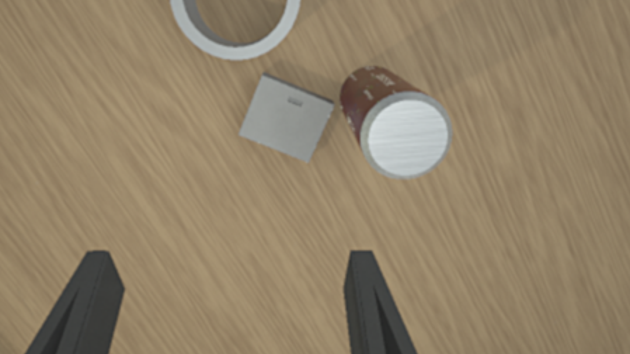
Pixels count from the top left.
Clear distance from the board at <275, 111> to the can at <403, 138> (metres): 0.005 meters
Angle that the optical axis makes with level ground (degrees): 70 deg
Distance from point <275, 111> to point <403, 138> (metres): 0.138 meters
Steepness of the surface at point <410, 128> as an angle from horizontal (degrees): 0 deg
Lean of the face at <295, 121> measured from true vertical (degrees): 90 deg
